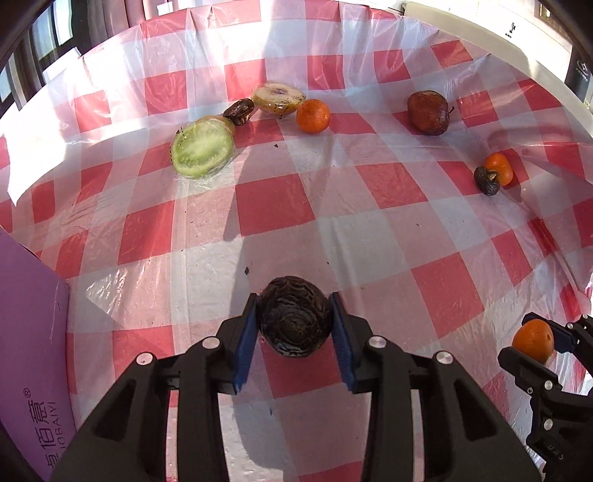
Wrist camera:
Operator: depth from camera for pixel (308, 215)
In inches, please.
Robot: About 6.9 inches
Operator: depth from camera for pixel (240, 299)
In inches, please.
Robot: About 5.5 inches
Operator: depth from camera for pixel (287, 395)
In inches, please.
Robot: About 4.3 inches
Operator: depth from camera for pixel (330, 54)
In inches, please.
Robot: About 9.1 inches
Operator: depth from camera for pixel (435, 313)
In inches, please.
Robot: About 5.3 inches
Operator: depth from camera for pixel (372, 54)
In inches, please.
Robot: About 9.2 inches
